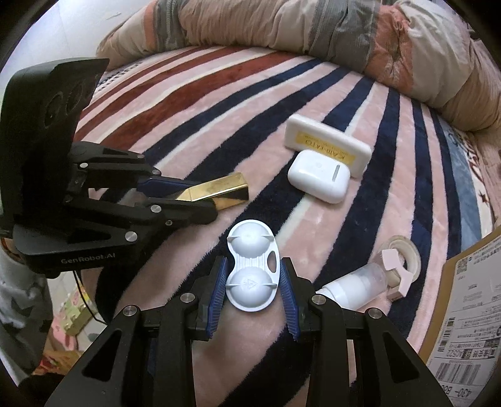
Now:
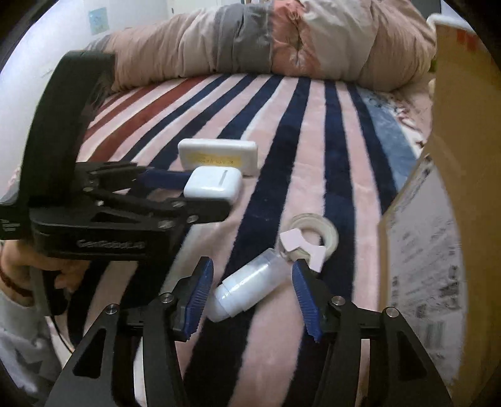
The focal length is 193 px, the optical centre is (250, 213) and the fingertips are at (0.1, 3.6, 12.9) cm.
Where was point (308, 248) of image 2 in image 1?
[400, 272]
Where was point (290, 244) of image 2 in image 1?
[388, 263]
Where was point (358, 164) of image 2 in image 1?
[439, 200]
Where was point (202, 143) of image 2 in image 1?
[316, 126]
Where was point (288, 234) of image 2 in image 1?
[388, 253]
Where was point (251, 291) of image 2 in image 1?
[353, 302]
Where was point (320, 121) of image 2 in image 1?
[411, 142]
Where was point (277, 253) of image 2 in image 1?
[379, 269]
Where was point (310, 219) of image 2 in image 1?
[404, 243]
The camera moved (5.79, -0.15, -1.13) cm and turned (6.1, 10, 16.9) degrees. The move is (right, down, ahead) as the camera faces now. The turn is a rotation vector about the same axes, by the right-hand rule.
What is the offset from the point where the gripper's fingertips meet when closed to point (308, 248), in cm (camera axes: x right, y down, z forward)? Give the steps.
Match in image 1: (400, 272)
Lens distortion: too large to triangulate
Depth ≈ 12.7 cm
Right of the camera ≈ 4.0 cm
Down from the camera ≈ 2.4 cm
Offset = (right, down, depth) - fingertips = (4.0, 2.4, 12.7) - (0.1, 3.6, 12.9) = (3.9, -1.2, -0.2) cm
Between the fingers? maybe
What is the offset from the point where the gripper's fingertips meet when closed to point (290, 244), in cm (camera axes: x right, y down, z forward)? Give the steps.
Match in image 1: (388, 263)
Lens distortion: too large to triangulate
Depth ≈ 13.1 cm
Right of the camera = (x - centre x) * depth / focal length = (290 - 250) * 13.1 / 193 = 2.7 cm
Down from the camera = (y - centre y) * depth / focal length = (244 - 213) * 13.1 / 193 = 2.1 cm
Offset = (right, down, depth) - fingertips = (2.7, 2.1, 13.1) - (0.1, 3.6, 12.9) = (2.6, -1.5, 0.2) cm
Between the fingers? maybe
